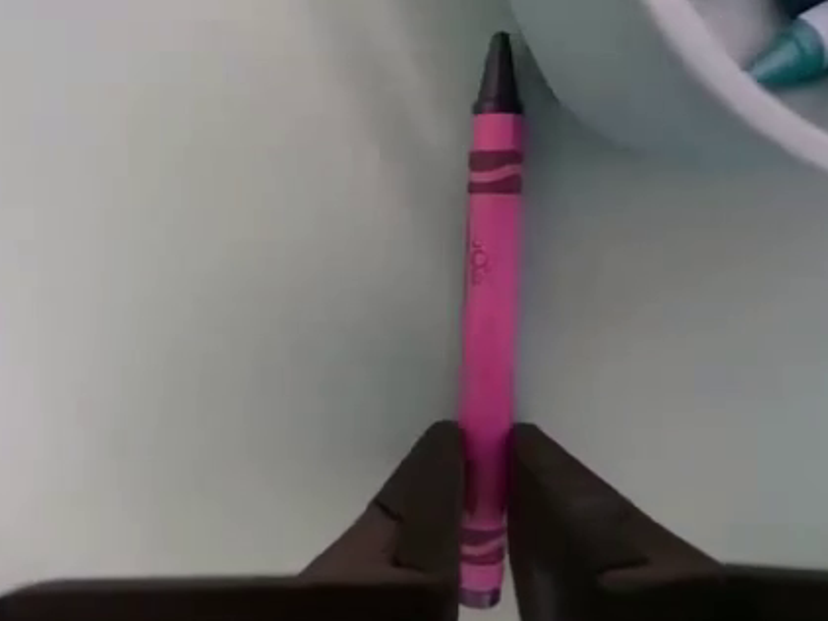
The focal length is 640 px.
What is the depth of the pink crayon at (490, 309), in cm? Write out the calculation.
Physical size ≈ 8.3 cm
Opposite edges: (480, 608), (500, 34)
Size in the image = √((500 − 480)² + (608 − 34)²) = 574 px
Depth = focal length × physical size ÷ size in the image = 640 × 8.3 ÷ 574 = 9.3 cm
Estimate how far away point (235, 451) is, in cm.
9.8
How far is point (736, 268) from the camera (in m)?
0.093
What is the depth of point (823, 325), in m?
0.095
